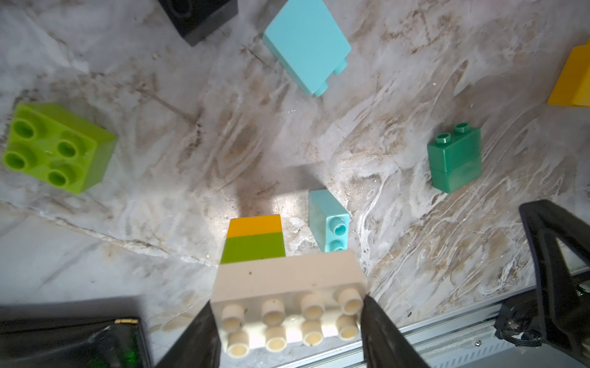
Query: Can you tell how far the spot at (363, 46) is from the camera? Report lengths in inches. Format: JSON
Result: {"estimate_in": 5.1}
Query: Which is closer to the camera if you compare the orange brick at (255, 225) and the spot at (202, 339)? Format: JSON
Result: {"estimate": "spot at (202, 339)"}
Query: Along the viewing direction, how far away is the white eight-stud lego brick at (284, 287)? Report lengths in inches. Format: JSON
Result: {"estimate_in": 3.3}
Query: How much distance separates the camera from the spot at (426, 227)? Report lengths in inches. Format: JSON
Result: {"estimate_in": 7.8}
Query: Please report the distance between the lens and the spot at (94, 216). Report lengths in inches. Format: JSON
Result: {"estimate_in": 5.3}
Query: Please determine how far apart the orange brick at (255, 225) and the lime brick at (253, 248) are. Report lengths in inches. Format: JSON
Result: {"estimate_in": 0.7}
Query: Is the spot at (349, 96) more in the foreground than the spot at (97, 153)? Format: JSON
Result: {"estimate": false}
